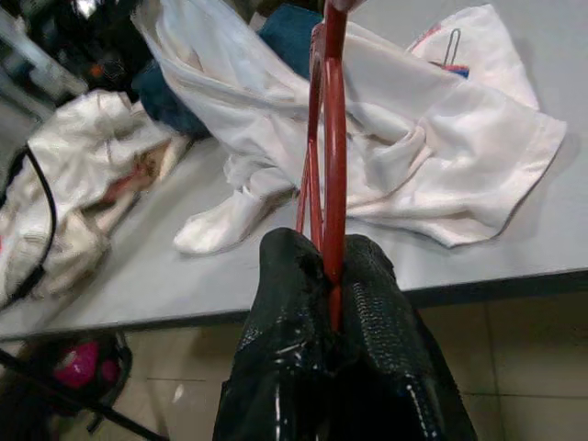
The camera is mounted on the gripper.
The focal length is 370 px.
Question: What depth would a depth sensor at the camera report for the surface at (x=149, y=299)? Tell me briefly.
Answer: Approximately 33.0 centimetres.

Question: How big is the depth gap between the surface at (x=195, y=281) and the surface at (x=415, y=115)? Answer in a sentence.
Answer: I'd say 7.4 centimetres.

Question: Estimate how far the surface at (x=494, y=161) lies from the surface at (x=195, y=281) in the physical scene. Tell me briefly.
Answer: approx 23.9 centimetres

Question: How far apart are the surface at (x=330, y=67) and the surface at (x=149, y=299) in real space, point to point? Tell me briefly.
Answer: Approximately 30.3 centimetres.

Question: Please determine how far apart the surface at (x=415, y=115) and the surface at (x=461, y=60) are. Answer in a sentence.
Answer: The distance is about 9.2 centimetres.

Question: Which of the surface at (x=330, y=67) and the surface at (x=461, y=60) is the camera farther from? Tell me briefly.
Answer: Looks like the surface at (x=461, y=60).

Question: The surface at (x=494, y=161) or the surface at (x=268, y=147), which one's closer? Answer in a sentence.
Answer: The surface at (x=494, y=161) is nearer.

